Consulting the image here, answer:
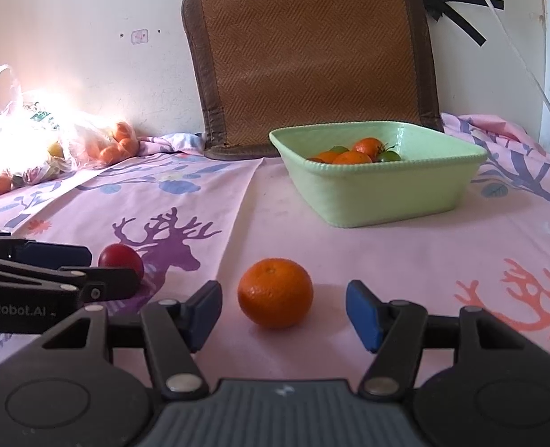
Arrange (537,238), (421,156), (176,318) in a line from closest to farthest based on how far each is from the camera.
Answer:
1. (176,318)
2. (537,238)
3. (421,156)

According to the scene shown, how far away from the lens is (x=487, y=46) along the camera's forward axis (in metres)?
0.428

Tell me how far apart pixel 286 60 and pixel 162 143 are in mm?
251

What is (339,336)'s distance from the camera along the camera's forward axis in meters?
0.156

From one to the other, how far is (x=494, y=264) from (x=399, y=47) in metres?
0.389

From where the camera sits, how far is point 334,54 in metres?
0.457

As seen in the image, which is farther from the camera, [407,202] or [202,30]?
[202,30]

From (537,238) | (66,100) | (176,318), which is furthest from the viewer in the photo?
(66,100)

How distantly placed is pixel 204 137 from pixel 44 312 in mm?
473

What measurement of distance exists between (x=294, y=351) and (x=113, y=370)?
10.6cm

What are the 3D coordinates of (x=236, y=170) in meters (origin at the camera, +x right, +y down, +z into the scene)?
(-0.045, -0.062, 0.383)

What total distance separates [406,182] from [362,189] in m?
0.034

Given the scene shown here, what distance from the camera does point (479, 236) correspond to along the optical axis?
218 mm

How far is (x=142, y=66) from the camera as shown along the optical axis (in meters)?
0.511

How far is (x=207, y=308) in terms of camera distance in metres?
0.111

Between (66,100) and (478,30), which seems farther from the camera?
(66,100)

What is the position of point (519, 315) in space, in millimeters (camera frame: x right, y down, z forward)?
(137, 54, 146)

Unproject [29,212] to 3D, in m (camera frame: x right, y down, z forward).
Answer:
(-0.300, -0.010, 0.327)

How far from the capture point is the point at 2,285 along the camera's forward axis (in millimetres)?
92

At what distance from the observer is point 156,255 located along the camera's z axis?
0.233 m

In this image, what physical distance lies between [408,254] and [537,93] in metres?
0.532

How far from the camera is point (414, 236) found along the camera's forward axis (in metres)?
0.229

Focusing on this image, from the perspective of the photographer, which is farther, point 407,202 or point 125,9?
point 125,9
